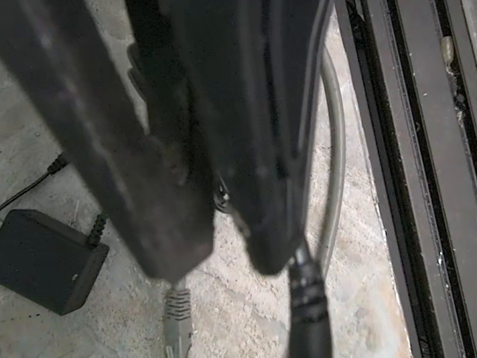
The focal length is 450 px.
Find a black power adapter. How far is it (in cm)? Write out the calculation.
Position in the image: (47, 261)
Endpoints: (2, 225), (97, 273)
Span in pixels = sqrt((97 - 2)^2 + (273 - 225)^2) = 106 px
True span ≈ 5.3 cm
Depth = focal length * true span / span in pixels = 450 * 5.3 / 106 = 22.5 cm
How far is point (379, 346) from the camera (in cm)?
25.3
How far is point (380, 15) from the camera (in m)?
0.274
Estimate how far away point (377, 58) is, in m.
0.271
